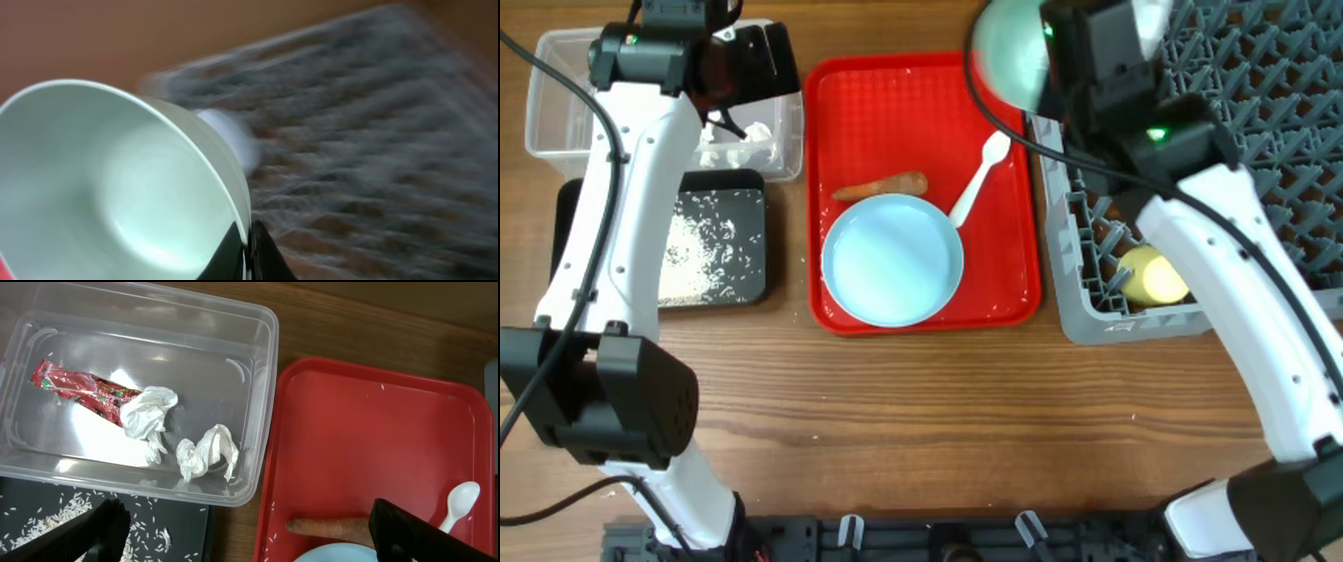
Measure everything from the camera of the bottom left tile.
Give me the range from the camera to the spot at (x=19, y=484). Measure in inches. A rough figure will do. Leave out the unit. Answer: 11
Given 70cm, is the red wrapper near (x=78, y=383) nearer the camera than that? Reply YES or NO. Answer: YES
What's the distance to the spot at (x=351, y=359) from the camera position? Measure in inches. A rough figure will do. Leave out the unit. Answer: 14
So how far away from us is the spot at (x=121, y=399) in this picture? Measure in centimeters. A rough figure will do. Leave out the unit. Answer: 30
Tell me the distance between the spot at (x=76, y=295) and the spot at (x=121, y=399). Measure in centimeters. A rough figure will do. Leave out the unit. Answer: 11
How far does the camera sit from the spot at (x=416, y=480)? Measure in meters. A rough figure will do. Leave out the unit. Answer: 0.33
